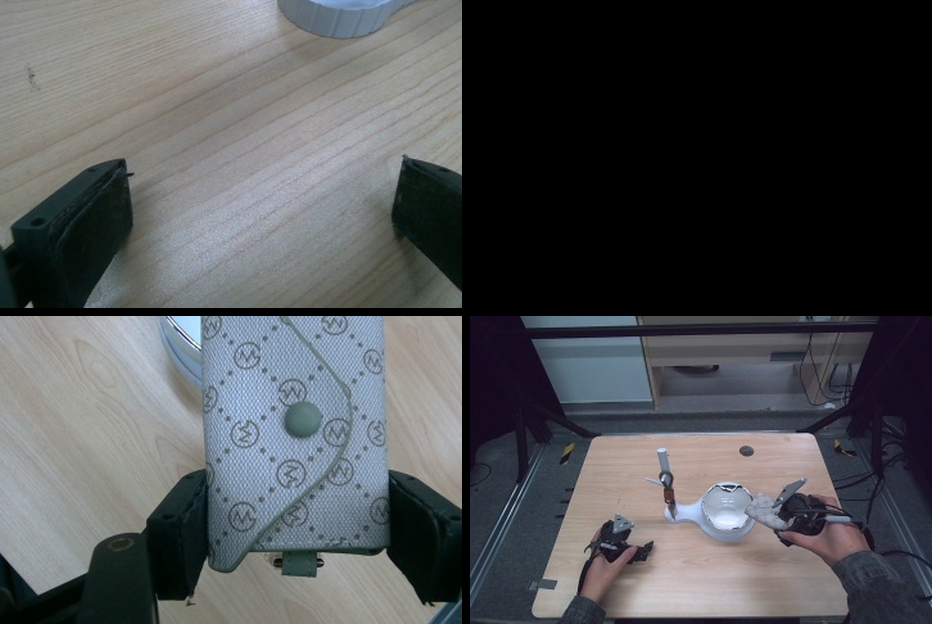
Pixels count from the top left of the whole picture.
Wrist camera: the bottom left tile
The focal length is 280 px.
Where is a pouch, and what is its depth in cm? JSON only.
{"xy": [295, 431], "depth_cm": 8.0}
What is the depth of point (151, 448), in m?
0.225
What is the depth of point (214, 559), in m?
0.083
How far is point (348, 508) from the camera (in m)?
0.082
